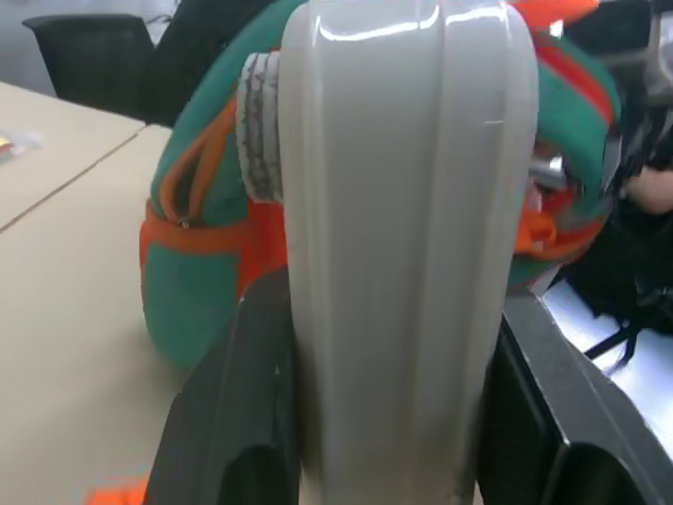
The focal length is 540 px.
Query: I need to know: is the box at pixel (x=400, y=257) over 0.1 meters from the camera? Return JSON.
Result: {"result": false}
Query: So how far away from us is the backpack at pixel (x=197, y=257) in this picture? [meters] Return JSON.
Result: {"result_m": 0.210}
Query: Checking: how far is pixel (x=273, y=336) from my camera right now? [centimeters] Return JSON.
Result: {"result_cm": 6.5}
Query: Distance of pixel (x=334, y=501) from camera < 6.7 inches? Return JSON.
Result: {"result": true}
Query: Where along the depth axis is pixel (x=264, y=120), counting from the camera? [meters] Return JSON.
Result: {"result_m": 0.064}
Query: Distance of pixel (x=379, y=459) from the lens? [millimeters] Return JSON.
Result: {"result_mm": 71}
